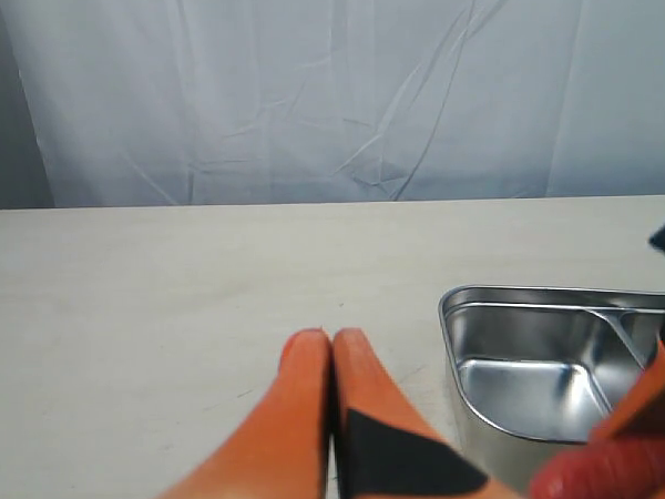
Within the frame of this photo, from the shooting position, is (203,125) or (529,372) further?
(203,125)

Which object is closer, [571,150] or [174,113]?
[174,113]

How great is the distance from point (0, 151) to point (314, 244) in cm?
42.8

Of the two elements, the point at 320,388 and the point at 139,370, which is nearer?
the point at 320,388

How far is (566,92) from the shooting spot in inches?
29.05

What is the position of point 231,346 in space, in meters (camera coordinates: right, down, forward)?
(-0.083, 0.080, 0.451)

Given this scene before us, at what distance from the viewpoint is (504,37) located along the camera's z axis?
2.281 feet

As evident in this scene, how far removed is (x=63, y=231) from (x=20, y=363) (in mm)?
237

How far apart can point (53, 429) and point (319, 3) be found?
53.4 centimetres

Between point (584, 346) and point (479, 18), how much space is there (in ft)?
1.449

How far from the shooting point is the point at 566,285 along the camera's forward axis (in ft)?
1.808

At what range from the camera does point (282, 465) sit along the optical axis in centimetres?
7.0

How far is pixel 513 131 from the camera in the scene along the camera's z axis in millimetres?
762

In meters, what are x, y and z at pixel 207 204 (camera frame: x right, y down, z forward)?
(-0.178, -0.064, 0.774)

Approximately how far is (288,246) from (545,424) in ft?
1.035

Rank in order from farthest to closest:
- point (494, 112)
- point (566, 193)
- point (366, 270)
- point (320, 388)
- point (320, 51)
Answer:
point (566, 193)
point (494, 112)
point (320, 51)
point (366, 270)
point (320, 388)

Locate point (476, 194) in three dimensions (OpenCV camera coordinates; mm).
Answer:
(212, -81, 809)

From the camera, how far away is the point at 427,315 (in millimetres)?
498

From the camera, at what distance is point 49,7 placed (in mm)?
632

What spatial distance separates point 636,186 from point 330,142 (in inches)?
18.20

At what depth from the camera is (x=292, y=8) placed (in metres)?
0.655

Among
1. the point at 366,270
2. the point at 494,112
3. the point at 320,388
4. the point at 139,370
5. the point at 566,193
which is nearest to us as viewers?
the point at 320,388

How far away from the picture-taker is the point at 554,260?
23.47 inches
